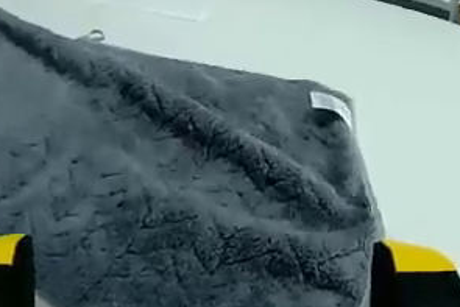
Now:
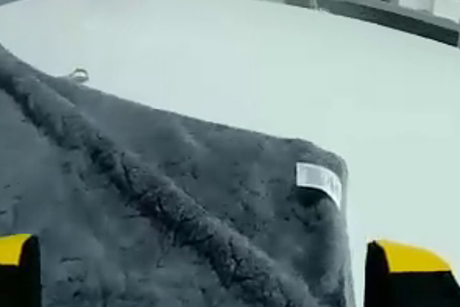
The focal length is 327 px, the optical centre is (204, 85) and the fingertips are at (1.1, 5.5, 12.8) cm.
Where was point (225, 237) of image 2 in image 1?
[256, 146]
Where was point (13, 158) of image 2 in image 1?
[39, 100]
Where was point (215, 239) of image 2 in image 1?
[247, 148]
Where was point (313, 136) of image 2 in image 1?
[319, 80]
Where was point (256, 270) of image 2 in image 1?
[287, 171]
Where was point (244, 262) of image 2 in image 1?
[275, 165]
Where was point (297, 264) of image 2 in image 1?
[321, 172]
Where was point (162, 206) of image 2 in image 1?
[195, 123]
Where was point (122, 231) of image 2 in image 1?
[156, 151]
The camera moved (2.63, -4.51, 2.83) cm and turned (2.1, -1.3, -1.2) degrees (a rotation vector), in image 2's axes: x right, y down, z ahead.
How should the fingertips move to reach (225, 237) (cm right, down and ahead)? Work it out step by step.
In image 1: (256, 146)
Lens distortion: too large to triangulate
Depth by eye ≈ 18.9 cm
Right of the camera ≈ 1.3 cm
Down from the camera ≈ 9.5 cm
Offset = (right, down, depth) - fingertips = (1.3, 9.5, 18.9) - (1.1, 5.5, 12.8) = (0.2, 4.0, 6.1) cm
Between the fingers? no
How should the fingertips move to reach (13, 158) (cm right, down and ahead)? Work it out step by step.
In image 1: (39, 100)
Lens distortion: too large to triangulate
Depth by eye ≈ 25.4 cm
Right of the camera ≈ -17.2 cm
Down from the camera ≈ 6.6 cm
Offset = (right, down, depth) - fingertips = (-17.2, 6.6, 25.4) - (1.1, 5.5, 12.8) = (-18.3, 1.1, 12.6) cm
Between the fingers? no
